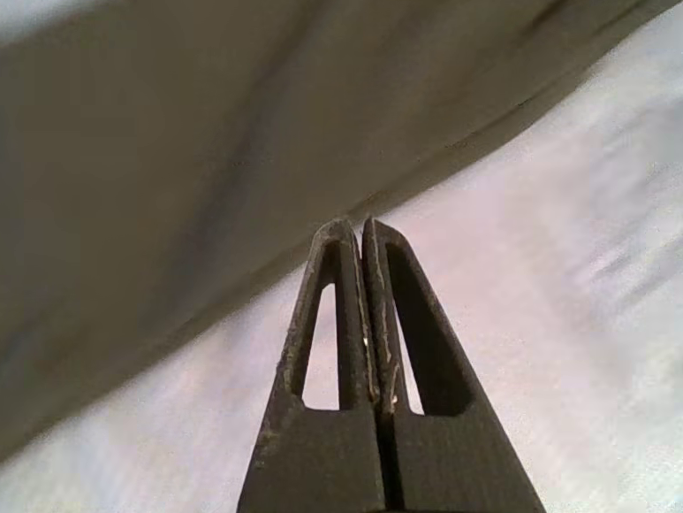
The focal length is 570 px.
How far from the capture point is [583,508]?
319 mm

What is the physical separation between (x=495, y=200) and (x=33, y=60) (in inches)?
9.84

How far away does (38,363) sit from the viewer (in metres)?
0.302

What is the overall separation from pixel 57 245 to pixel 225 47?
0.137 meters

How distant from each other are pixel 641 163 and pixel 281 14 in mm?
196

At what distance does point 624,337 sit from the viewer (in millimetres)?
305

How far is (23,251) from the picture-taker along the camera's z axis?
0.969 feet

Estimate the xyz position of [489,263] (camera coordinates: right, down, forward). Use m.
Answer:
(0.077, 0.003, 0.304)

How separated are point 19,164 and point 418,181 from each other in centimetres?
21.0

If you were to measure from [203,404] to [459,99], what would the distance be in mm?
210

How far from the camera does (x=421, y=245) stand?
0.304m

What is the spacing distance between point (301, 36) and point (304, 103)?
34 mm

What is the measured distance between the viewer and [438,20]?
0.285 metres

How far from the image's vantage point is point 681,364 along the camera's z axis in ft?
1.023

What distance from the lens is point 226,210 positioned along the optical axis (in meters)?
0.298

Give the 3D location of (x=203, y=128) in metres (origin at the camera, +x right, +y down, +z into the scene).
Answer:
(-0.072, -0.067, 0.293)

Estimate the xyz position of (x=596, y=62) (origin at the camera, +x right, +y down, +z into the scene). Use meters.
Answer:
(0.127, -0.097, 0.288)

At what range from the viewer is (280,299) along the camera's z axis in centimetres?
30.2
